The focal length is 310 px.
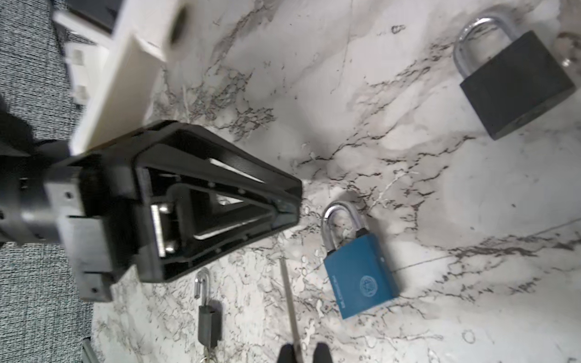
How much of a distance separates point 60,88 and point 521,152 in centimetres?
81.2

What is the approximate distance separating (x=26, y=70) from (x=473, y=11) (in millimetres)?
792

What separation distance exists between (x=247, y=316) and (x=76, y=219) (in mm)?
165

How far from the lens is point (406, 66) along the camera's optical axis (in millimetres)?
168

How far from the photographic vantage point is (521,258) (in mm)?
122

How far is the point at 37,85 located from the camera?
2.140 feet

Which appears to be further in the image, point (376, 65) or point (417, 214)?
point (376, 65)

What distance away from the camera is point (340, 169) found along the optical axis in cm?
19.7

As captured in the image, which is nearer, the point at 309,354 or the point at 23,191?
the point at 23,191

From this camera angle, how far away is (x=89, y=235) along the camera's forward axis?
5.40 inches

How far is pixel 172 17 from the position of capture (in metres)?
0.14

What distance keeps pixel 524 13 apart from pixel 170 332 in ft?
1.37

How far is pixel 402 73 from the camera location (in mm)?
169

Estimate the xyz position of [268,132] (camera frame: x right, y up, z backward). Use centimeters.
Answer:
(-1.7, 3.8, -25.7)

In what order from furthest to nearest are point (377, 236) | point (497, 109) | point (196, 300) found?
point (196, 300), point (377, 236), point (497, 109)

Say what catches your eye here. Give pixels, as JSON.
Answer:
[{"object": "key", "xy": [292, 303]}]

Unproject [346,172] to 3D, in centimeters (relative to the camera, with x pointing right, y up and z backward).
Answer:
(3.6, 0.5, -19.4)

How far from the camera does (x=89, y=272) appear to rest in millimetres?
144
